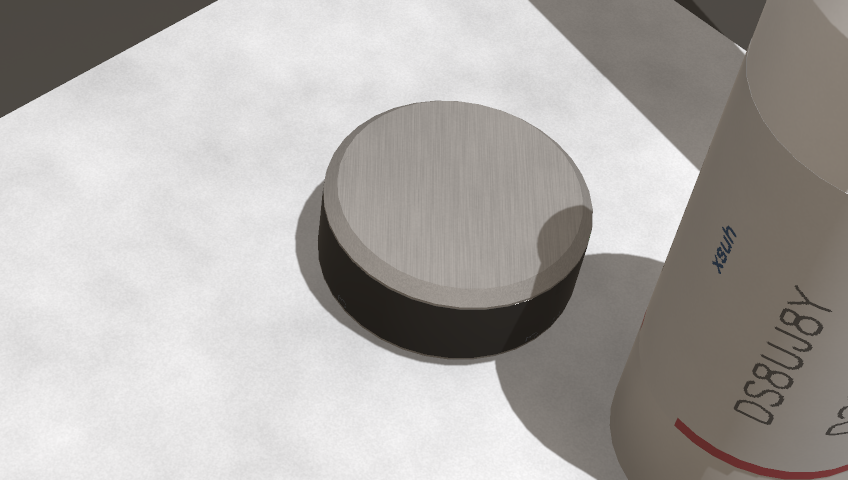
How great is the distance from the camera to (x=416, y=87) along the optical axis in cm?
54.9

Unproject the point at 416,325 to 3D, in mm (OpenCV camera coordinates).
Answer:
(-2, 26, 459)

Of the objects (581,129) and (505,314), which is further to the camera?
(581,129)

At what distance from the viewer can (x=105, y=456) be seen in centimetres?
43.9

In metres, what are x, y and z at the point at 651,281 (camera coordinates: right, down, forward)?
(0.075, 0.014, 0.504)

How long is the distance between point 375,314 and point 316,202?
6.1 cm

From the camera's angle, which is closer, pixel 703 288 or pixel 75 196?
pixel 703 288

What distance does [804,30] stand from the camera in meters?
0.320

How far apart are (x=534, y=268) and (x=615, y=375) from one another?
0.160ft

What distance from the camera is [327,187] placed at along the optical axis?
0.471m

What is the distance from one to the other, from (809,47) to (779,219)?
46 millimetres

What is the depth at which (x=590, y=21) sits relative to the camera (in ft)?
1.910

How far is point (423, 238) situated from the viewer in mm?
459

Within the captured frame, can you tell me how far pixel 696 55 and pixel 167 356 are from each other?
239 mm

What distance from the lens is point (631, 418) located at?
44.4 cm

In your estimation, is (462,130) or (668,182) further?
(668,182)

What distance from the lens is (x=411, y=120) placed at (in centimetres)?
48.9

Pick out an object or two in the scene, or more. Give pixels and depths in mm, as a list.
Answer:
- can [453,229]: 463 mm
